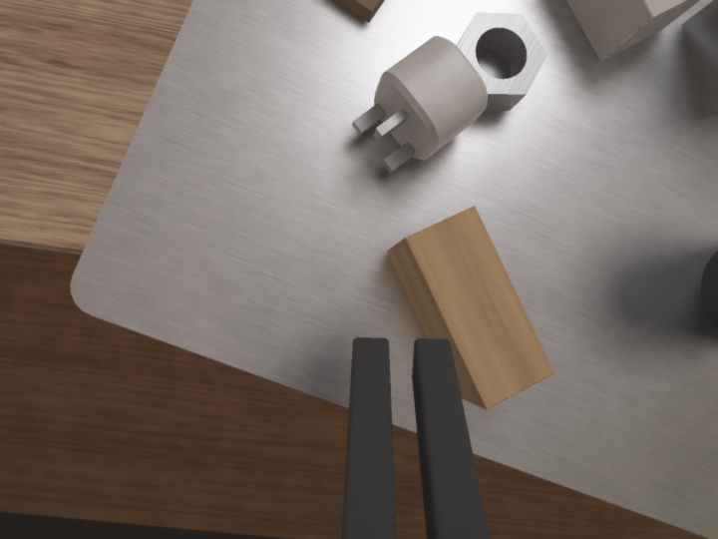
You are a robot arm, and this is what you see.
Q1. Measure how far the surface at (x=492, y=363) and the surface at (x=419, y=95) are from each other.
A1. approximately 111 millimeters

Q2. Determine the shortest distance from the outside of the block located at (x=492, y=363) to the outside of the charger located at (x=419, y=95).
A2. approximately 30 millimeters

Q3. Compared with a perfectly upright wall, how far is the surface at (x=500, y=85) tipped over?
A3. approximately 90°

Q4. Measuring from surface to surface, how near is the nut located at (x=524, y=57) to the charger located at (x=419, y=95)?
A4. approximately 6 millimeters

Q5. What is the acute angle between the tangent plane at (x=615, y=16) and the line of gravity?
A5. approximately 0°

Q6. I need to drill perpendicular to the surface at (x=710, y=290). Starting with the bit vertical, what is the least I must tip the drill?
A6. approximately 83°

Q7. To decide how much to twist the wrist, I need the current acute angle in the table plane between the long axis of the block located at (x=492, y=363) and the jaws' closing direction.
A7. approximately 64°

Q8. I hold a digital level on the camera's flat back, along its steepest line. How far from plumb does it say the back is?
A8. approximately 81°

